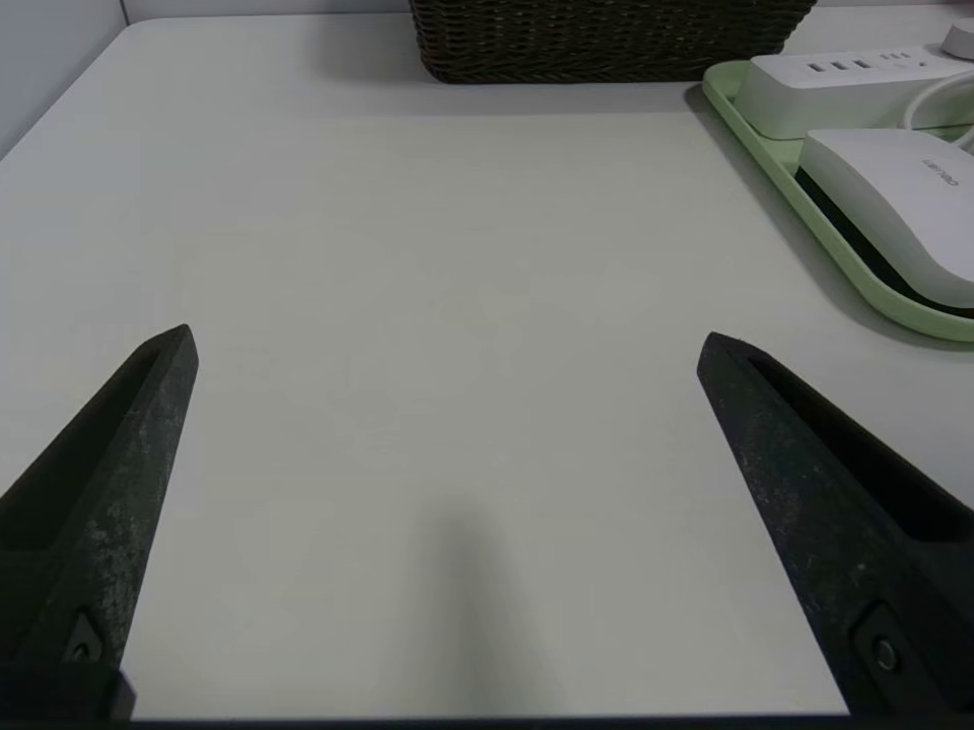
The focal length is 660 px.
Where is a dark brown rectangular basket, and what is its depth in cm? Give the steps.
Location: (492, 42)
Edge pixels: (418, 41), (784, 41)
Apparent span = 784 - 418 = 366 px
Real span: about 23.2 cm
Depth = focal length * real span / apparent span = 660 * 23.2 / 366 = 41.8 cm
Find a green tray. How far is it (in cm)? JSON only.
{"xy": [776, 153], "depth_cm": 35.1}
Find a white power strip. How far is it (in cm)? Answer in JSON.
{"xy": [848, 89], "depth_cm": 34.5}
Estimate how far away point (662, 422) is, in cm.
22.2
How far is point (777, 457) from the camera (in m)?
0.098
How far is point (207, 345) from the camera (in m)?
0.256
